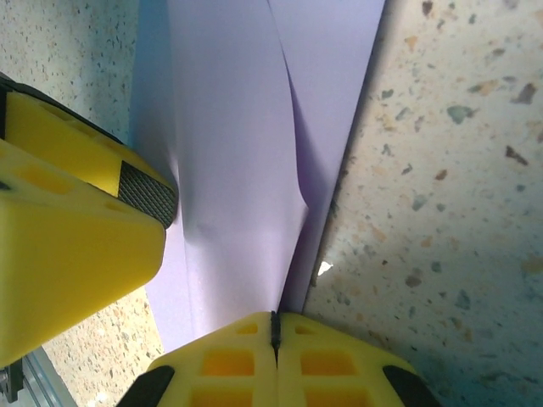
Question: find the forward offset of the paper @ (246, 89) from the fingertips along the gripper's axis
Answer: about 2.7 centimetres

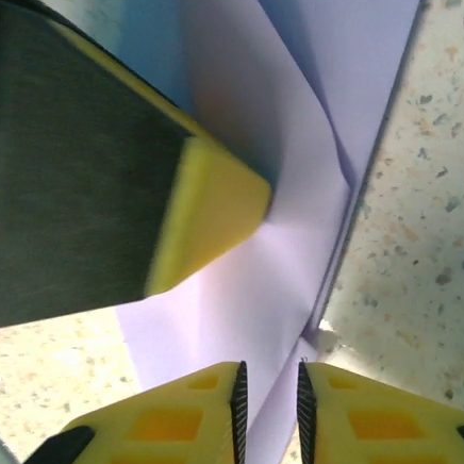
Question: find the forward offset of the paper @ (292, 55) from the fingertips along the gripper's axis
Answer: about 4.7 centimetres

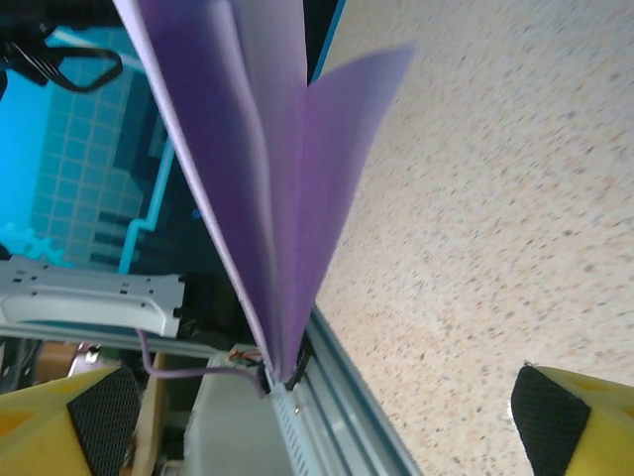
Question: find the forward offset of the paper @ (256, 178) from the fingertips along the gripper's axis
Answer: about 2.7 centimetres

